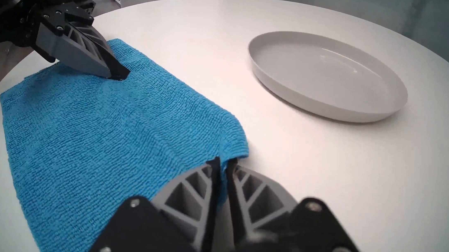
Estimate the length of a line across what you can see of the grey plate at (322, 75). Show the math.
Actual span ~ 17.3 cm
Edges: (249, 53), (406, 101)
Apparent span = sqrt((406 - 249)**2 + (101 - 53)**2) = 164 px
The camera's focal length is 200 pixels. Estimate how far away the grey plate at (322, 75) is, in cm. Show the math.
Depth = focal length * actual span / apparent span = 200 * 17.3 / 164 = 21.1 cm
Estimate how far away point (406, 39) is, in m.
0.468
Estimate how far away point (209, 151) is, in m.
0.127
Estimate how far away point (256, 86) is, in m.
0.206
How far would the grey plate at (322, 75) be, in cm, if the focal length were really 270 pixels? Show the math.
Depth = focal length * actual span / apparent span = 270 * 17.3 / 164 = 28.5 cm
